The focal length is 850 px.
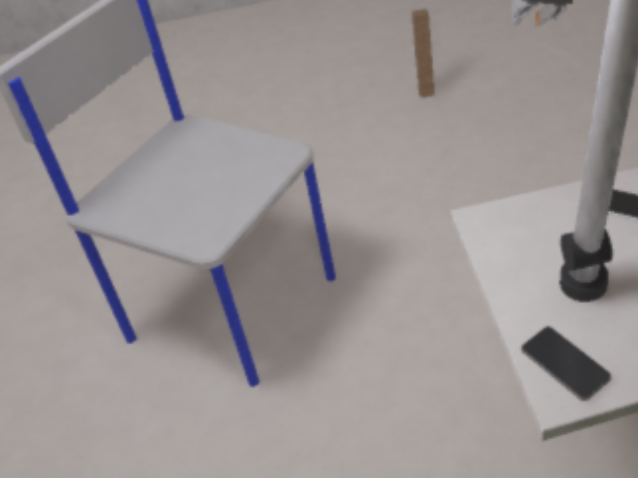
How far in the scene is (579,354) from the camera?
1364 millimetres

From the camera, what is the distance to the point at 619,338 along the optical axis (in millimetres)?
1381

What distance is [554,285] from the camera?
1.489 meters

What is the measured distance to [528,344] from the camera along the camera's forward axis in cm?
139.8

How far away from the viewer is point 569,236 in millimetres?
1395
